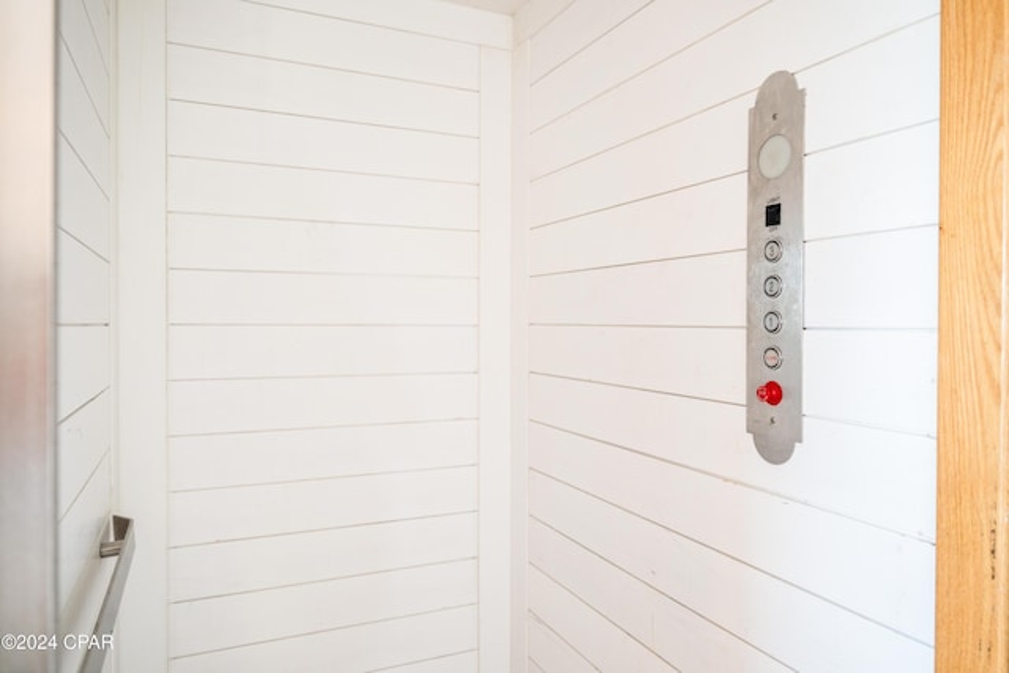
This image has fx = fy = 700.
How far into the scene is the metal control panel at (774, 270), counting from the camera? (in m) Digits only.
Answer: 1.150
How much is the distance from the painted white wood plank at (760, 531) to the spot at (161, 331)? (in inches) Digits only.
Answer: 55.9
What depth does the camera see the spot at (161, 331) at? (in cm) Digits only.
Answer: 170.1
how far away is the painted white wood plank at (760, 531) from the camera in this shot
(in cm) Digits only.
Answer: 118.8
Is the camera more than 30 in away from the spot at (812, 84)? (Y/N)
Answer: Y
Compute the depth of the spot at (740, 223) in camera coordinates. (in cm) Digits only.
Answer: 123.0
